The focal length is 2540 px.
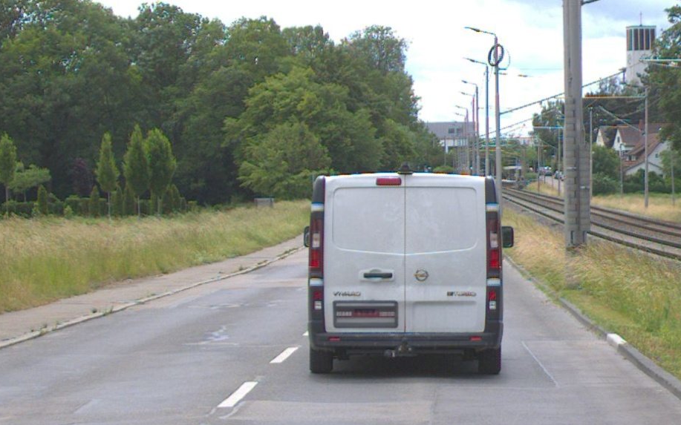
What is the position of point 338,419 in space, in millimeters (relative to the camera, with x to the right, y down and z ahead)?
(-15, 1550, 19174)

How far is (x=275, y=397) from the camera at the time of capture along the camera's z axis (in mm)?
21404

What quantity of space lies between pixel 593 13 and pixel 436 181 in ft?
78.9

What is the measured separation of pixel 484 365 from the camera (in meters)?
23.7

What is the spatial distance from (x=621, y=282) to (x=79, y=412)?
18.9m

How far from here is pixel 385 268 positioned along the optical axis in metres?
23.1

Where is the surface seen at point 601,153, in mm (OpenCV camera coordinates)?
(4767, -1076, 46351)

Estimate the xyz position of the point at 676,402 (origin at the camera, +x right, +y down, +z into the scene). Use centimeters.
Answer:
(275, 155, 2076)

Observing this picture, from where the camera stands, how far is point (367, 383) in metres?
23.6

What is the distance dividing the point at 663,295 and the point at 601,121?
13.4m

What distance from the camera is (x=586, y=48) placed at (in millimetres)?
46518

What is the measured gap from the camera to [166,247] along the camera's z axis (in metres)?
65.5

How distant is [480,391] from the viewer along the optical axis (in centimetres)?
2233

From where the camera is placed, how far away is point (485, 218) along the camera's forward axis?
23.1 m

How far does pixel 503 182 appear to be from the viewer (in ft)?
75.9
